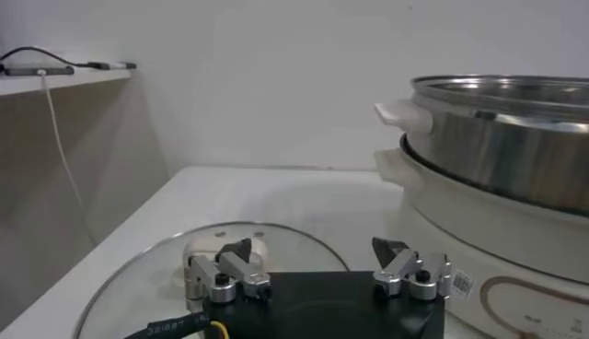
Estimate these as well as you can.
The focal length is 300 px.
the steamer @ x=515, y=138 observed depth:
218 mm
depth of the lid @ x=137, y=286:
343 mm
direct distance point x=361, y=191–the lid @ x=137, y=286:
397 mm
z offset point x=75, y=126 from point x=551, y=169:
459 mm
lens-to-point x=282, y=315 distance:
146 mm
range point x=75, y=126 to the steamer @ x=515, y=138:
800 mm
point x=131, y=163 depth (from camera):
696 mm
